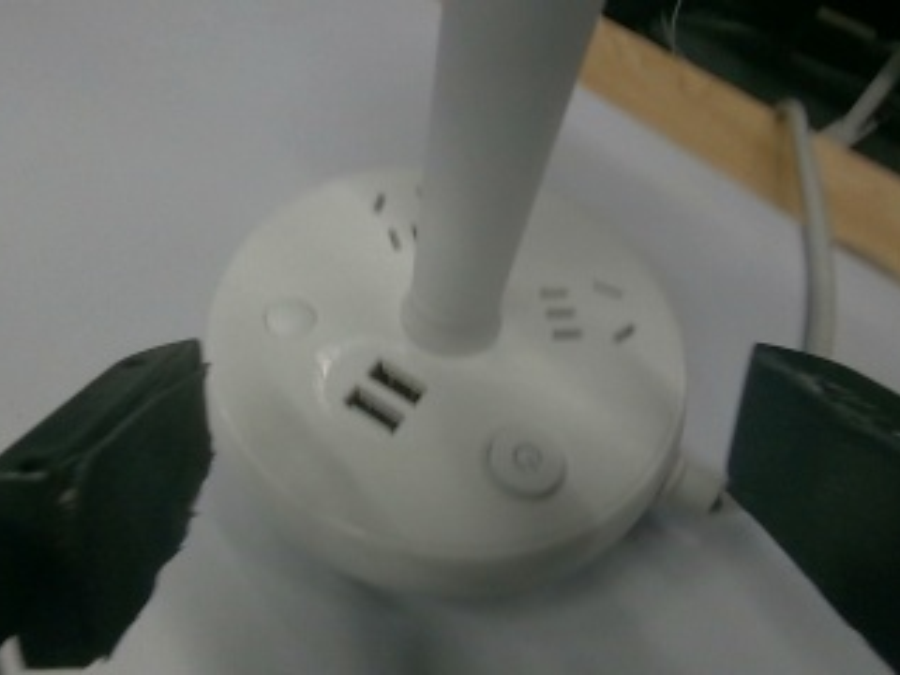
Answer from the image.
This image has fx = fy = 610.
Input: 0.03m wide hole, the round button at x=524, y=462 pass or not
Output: Yes
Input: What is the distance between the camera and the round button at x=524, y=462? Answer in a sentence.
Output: From the viewpoint of this photo, the round button at x=524, y=462 is 0.127m away.
